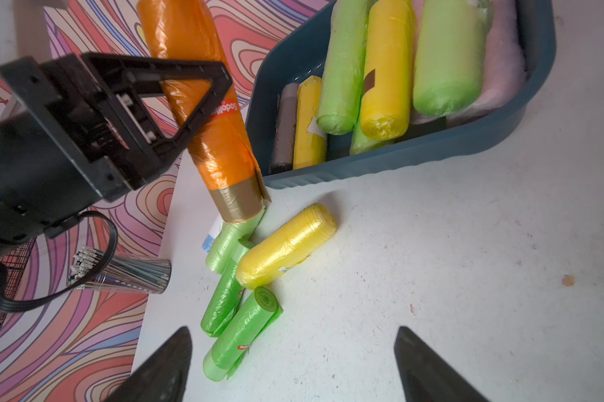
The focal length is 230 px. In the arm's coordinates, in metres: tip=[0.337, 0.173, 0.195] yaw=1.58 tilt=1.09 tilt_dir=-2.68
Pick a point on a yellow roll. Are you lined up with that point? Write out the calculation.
Yellow roll: pixel (309, 229)
Where the gripper would land if it went straight down: (416, 336)
Offset right in the picture ≈ -0.090 m
Offset up in the picture ≈ 0.109 m
Picture right, in the arm's axes = (cos(yaw), sin(yaw)) = (cos(1.58), sin(1.58)) = (-0.009, 1.000)
Picture up, in the arm's axes = (-sin(yaw), cos(yaw)) = (-1.000, -0.009)
Move = offset right · picture right + offset up · picture up = -0.090 · (-0.009, 1.000) + 0.109 · (-1.000, -0.009) = (-0.108, -0.091) m
Goal = tip + move = (0.337, 0.173) + (-0.108, -0.091) = (0.229, 0.082) m
Length of the move = √((-0.108)² + (-0.091)²) = 0.141 m
Lined up (within 0.02 m)? 0.141 ≥ 0.02, so no
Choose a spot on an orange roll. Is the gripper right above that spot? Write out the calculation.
Orange roll: pixel (177, 22)
Where the gripper would land if it went straight down: (416, 336)
Offset right in the picture ≈ -0.041 m
Offset up in the picture ≈ 0.167 m
Picture right, in the arm's axes = (cos(yaw), sin(yaw)) = (cos(1.58), sin(1.58)) = (-0.009, 1.000)
Picture up, in the arm's axes = (-sin(yaw), cos(yaw)) = (-1.000, -0.009)
Move = offset right · picture right + offset up · picture up = -0.041 · (-0.009, 1.000) + 0.167 · (-1.000, -0.009) = (-0.167, -0.043) m
Goal = tip + move = (0.337, 0.173) + (-0.167, -0.043) = (0.170, 0.130) m
Length of the move = √((-0.167)² + (-0.043)²) = 0.172 m
Lined up (within 0.02 m)? 0.172 ≥ 0.02, so no
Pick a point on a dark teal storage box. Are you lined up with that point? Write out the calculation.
Dark teal storage box: pixel (295, 59)
Where the gripper would land if it went straight down: (416, 336)
Offset right in the picture ≈ -0.098 m
Offset up in the picture ≈ 0.412 m
Picture right, in the arm's axes = (cos(yaw), sin(yaw)) = (cos(1.58), sin(1.58)) = (-0.009, 1.000)
Picture up, in the arm's axes = (-sin(yaw), cos(yaw)) = (-1.000, -0.009)
Move = offset right · picture right + offset up · picture up = -0.098 · (-0.009, 1.000) + 0.412 · (-1.000, -0.009) = (-0.411, -0.102) m
Goal = tip + move = (0.337, 0.173) + (-0.411, -0.102) = (-0.074, 0.071) m
Length of the move = √((-0.411)² + (-0.102)²) = 0.423 m
Lined up (within 0.02 m)? 0.423 ≥ 0.02, so no
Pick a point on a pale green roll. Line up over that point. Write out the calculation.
Pale green roll: pixel (454, 20)
Where the gripper would land if it went straight down: (416, 336)
Offset right in the picture ≈ 0.101 m
Offset up in the picture ≈ 0.213 m
Picture right, in the arm's axes = (cos(yaw), sin(yaw)) = (cos(1.58), sin(1.58)) = (-0.009, 1.000)
Picture up, in the arm's axes = (-sin(yaw), cos(yaw)) = (-1.000, -0.009)
Move = offset right · picture right + offset up · picture up = 0.101 · (-0.009, 1.000) + 0.213 · (-1.000, -0.009) = (-0.214, 0.099) m
Goal = tip + move = (0.337, 0.173) + (-0.214, 0.099) = (0.123, 0.272) m
Length of the move = √((-0.214)² + 0.099²) = 0.236 m
Already lined up (within 0.02 m)? 0.236 ≥ 0.02, so no
